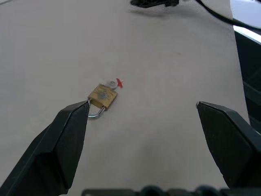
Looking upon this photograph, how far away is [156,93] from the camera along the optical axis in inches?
8.26

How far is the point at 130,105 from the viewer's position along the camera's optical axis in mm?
192

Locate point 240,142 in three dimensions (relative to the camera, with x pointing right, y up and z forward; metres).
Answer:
(0.045, -0.018, 0.065)

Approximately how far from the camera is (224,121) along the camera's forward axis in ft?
0.25

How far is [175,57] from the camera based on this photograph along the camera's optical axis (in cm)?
26.4

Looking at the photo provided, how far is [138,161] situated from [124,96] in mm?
85

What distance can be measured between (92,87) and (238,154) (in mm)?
163

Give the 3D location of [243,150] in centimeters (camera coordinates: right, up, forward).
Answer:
(4.5, -2.0, 6.3)

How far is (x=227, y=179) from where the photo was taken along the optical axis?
7.2 cm

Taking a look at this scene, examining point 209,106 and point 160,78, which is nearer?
point 209,106

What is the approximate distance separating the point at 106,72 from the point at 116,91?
0.03 meters

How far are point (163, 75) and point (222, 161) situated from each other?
0.17m

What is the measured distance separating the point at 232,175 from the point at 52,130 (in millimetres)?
79

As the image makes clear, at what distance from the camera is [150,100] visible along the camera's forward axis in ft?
0.66

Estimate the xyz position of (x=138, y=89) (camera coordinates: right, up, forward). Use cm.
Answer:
(1.0, 1.2, 20.9)

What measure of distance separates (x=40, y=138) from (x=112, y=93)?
0.13 metres

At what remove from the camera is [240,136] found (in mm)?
65

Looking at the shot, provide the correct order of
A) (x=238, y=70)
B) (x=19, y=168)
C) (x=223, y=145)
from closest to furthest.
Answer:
1. (x=19, y=168)
2. (x=223, y=145)
3. (x=238, y=70)

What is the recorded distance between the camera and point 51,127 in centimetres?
6.7

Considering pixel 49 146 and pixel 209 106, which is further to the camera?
pixel 209 106

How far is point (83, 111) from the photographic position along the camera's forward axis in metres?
0.09

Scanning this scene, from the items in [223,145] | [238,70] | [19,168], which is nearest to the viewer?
[19,168]
